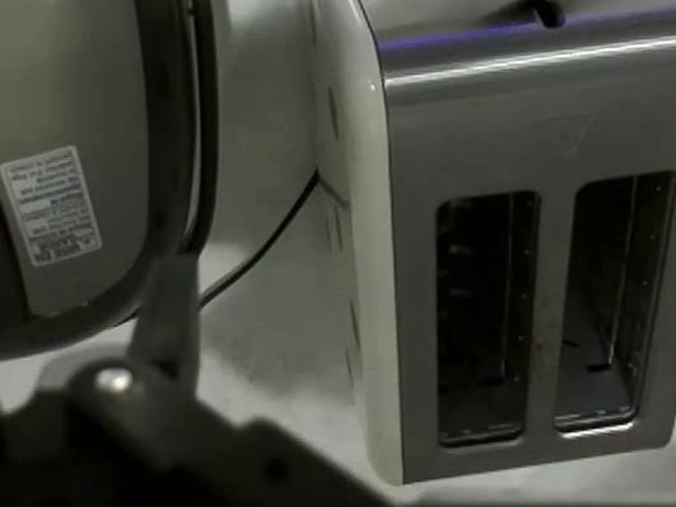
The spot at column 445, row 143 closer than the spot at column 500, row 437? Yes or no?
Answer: Yes
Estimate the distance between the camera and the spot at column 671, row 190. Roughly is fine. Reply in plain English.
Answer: Looks like 37 centimetres.
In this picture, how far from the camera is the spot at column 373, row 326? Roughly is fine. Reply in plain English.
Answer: Approximately 39 centimetres.
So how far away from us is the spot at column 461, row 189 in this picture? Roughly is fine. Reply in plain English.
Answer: I'd estimate 35 centimetres.
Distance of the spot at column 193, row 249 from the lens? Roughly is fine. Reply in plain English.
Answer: Looks like 41 centimetres.
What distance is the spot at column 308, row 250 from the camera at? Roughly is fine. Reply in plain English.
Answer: The camera is 59 centimetres from the spot at column 308, row 250.
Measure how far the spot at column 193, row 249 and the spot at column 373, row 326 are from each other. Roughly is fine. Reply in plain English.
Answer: 9 centimetres or so.
